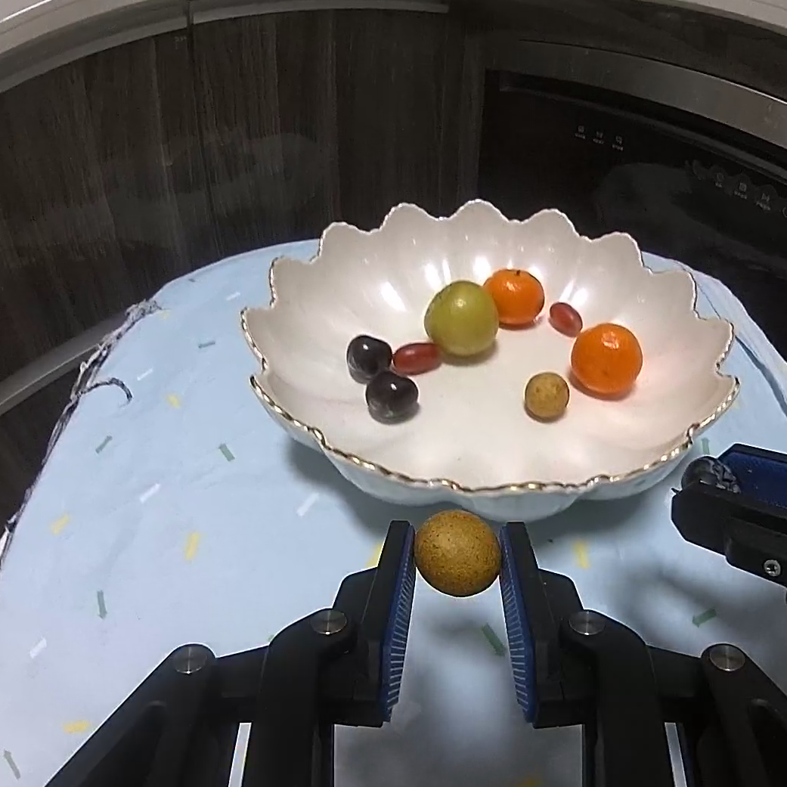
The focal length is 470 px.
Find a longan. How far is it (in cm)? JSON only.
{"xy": [457, 553], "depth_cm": 10.9}
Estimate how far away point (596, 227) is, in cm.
55.5
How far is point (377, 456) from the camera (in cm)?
23.8
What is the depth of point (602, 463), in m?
0.239
